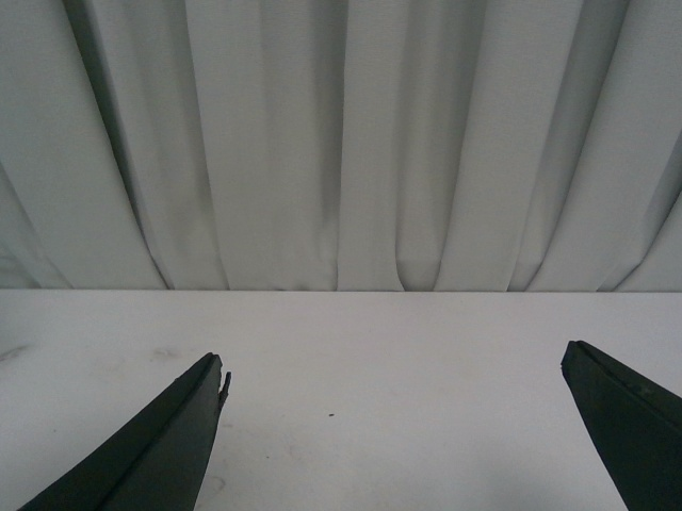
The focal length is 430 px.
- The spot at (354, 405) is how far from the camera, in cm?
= 41.2
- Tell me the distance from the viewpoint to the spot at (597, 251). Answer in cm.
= 50.9
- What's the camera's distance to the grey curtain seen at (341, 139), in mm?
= 438
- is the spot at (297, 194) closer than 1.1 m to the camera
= Yes
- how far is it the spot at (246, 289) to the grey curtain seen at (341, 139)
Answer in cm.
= 24.3
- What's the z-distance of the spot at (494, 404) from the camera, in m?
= 0.411
